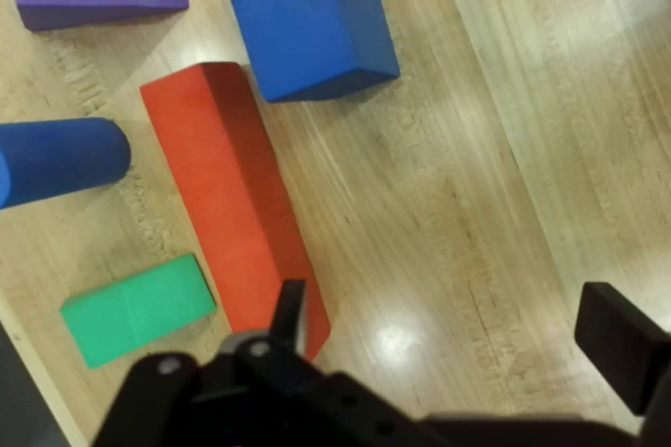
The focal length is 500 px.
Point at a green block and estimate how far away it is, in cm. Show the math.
Position in the image: (138, 312)
Opposite edges: (124, 278), (153, 340)
Apparent size = √((153 - 124)² + (340 - 278)²) = 68 px
Actual size ≈ 3.8 cm
Distance = focal length × actual size / apparent size = 500 × 3.8 / 68 = 27.9 cm
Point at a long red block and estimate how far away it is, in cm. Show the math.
Position in the image: (223, 196)
Opposite edges: (195, 233), (289, 198)
Apparent size = √((289 - 195)² + (233 - 198)²) = 100 px
Actual size ≈ 5.1 cm
Distance = focal length × actual size / apparent size = 500 × 5.1 / 100 = 25.5 cm
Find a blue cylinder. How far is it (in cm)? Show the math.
Position in the image: (53, 162)
Opposite edges: (34, 121), (39, 200)
Apparent size = √((39 - 34)² + (200 - 121)²) = 79 px
Actual size ≈ 3.7 cm
Distance = focal length × actual size / apparent size = 500 × 3.7 / 79 = 23.4 cm
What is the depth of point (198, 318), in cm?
30.3
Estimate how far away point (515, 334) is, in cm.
25.6
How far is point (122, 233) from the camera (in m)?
0.30
